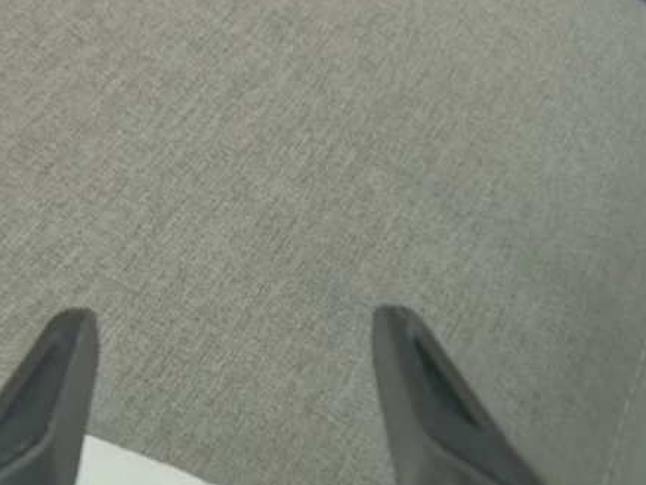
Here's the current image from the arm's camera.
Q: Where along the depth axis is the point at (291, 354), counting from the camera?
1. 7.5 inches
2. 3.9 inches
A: 1
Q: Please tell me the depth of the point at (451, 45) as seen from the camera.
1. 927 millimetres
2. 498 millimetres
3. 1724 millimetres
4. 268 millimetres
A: 4
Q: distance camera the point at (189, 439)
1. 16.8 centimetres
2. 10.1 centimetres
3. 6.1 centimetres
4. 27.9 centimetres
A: 1
